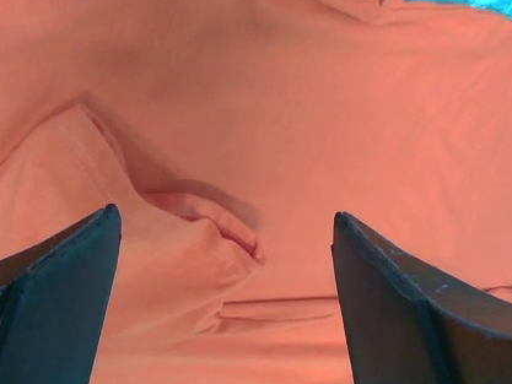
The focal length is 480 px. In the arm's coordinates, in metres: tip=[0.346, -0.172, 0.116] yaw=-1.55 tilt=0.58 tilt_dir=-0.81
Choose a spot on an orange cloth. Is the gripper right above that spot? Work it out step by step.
Orange cloth: at (170, 44)
Where the gripper would land: (139, 106)
Gap right in the picture: about 0.018 m
Gap up in the picture: about 0.029 m
Picture right, in the arm's axes = (cos(yaw), sin(yaw)) = (cos(-1.55), sin(-1.55)) = (0.021, -1.000)
Picture up, in the arm's axes = (-sin(yaw), cos(yaw)) = (1.000, 0.021)
Move = gap right * picture right + gap up * picture up = 0.018 * (0.021, -1.000) + 0.029 * (1.000, 0.021) = (0.029, -0.017) m
Target = tip + move = (0.346, -0.172) + (0.029, -0.017) = (0.375, -0.189) m
Length of the move = sqrt(0.029^2 + (-0.017)^2) = 0.034 m
Lined up (within 0.02 m)? 0.034 >= 0.02, so no
